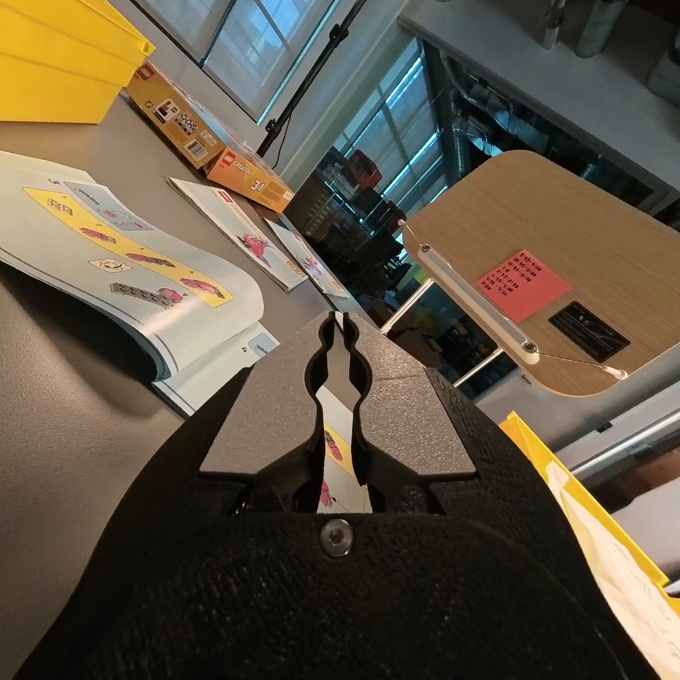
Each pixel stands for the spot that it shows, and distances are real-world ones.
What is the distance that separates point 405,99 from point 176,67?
3.12 meters

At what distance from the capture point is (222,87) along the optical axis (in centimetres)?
264.4

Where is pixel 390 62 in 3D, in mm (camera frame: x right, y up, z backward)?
(546, 2999, -3087)

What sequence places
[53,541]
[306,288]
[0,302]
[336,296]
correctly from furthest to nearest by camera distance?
[336,296]
[306,288]
[0,302]
[53,541]

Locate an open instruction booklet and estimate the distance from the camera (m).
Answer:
(121,254), 0.187 m

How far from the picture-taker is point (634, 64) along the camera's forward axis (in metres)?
2.04

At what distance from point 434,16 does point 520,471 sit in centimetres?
406.7

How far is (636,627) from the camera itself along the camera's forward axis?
15.9cm

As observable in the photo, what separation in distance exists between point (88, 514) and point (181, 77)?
346.4 centimetres

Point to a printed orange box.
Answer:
(206,158)

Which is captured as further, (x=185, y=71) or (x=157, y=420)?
(x=185, y=71)

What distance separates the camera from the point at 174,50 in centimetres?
226.0

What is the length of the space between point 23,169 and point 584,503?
1.797 feet

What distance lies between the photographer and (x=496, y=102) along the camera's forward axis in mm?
3107

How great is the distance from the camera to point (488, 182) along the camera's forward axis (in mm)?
435

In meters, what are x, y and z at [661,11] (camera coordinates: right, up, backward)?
(2.207, 2.253, -1.957)

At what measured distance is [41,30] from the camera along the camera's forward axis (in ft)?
0.60

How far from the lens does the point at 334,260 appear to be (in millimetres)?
4430

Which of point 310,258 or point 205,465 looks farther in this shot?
point 310,258
